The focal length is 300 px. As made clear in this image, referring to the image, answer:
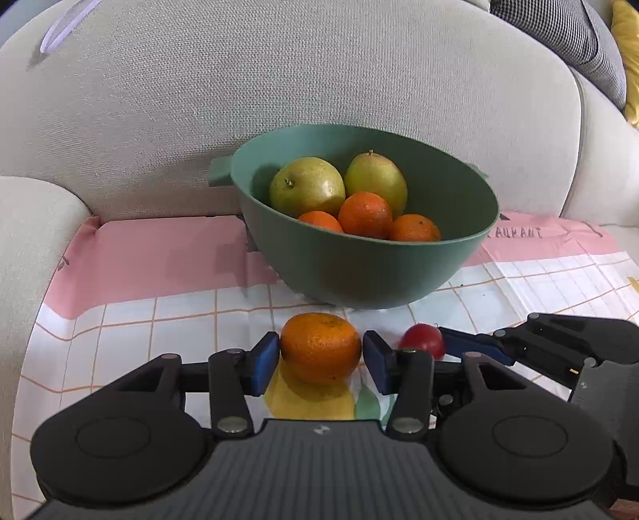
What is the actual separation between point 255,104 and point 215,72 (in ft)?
0.165

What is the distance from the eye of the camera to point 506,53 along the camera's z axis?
255 millimetres

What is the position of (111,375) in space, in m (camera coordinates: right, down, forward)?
(-0.140, 0.071, 0.152)

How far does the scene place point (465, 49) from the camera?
0.246m

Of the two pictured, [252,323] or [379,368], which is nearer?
[379,368]

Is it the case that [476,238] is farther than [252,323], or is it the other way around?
[252,323]

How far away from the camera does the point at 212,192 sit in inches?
10.88

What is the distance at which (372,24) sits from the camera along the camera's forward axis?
22.2 centimetres

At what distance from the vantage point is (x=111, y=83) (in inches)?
7.53

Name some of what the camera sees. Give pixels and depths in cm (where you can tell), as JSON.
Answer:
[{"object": "sofa backrest", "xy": [279, 80], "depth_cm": 23.3}, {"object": "green bowl", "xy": [367, 272], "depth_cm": 14.9}, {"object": "red fruit", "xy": [423, 339], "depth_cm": 16.1}, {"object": "armrest", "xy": [28, 223]}, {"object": "orange", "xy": [320, 347], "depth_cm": 13.9}]

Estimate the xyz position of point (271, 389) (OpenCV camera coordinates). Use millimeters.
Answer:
(-29, 69, 158)

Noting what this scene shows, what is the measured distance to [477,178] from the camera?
0.696 feet

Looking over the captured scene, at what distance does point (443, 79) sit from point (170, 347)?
1.171ft

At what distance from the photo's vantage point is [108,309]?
0.611 feet

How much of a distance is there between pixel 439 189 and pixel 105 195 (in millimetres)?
343

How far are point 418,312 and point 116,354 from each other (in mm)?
218

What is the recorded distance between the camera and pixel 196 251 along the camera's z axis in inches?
9.29

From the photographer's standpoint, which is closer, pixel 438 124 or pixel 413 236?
pixel 413 236
